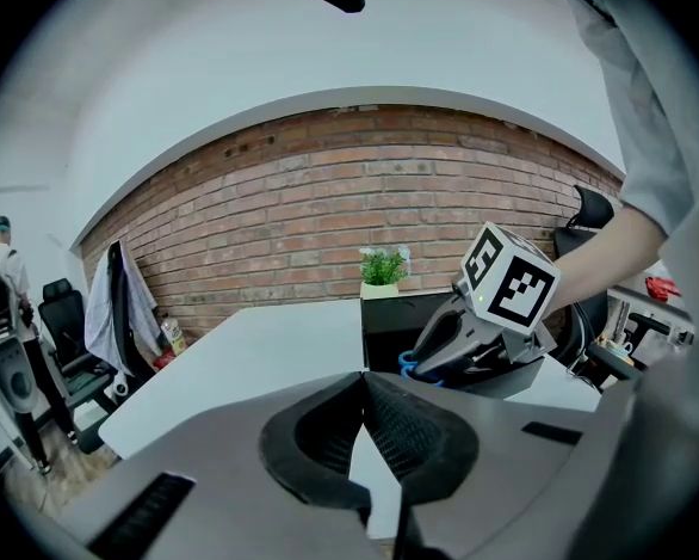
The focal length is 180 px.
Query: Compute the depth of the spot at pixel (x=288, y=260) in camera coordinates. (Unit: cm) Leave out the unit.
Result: 66.1
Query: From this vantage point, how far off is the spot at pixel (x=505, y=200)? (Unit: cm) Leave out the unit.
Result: 55.1
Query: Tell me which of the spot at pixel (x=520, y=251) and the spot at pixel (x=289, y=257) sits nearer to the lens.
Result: spot at pixel (x=520, y=251)
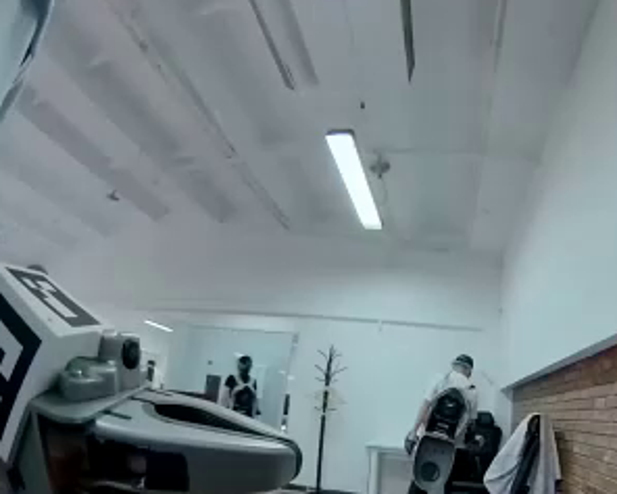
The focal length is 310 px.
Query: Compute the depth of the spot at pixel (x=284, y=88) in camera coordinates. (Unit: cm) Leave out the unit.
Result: 269.3
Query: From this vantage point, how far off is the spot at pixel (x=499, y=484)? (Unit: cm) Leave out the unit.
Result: 121.5
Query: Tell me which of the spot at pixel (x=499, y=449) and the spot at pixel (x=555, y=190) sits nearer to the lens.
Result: spot at pixel (x=555, y=190)
